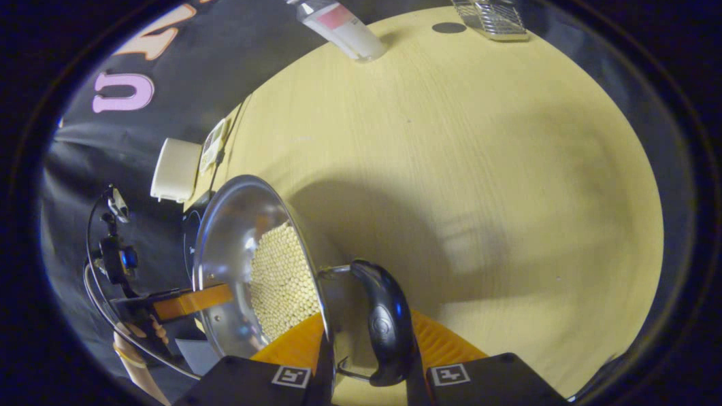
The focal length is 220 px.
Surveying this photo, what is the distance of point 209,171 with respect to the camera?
535 millimetres

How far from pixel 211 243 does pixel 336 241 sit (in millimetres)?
198

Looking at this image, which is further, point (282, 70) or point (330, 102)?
point (282, 70)

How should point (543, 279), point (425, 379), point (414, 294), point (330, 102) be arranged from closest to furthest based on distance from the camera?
1. point (425, 379)
2. point (543, 279)
3. point (414, 294)
4. point (330, 102)

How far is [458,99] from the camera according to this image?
197 mm

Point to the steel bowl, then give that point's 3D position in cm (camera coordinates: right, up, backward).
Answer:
(237, 230), at (-17.5, -4.0, -27.0)

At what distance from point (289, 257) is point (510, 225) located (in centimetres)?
22.9

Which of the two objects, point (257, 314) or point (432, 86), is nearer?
point (432, 86)

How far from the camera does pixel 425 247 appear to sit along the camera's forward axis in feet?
0.62

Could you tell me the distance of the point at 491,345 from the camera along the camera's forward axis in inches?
5.07

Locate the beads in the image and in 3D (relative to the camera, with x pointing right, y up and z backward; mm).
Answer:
[280,284], at (-98, -109, -232)

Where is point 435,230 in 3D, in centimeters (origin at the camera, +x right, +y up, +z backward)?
(6.7, -2.7, -18.7)

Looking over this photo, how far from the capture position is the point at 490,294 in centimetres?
14.6

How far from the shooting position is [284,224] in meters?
0.24

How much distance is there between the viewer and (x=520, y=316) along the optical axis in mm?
124

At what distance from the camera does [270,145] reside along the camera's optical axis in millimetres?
359

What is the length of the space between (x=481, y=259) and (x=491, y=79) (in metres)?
0.23

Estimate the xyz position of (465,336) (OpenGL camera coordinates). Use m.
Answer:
(0.095, -0.136, -0.145)

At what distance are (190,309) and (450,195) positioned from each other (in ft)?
1.16
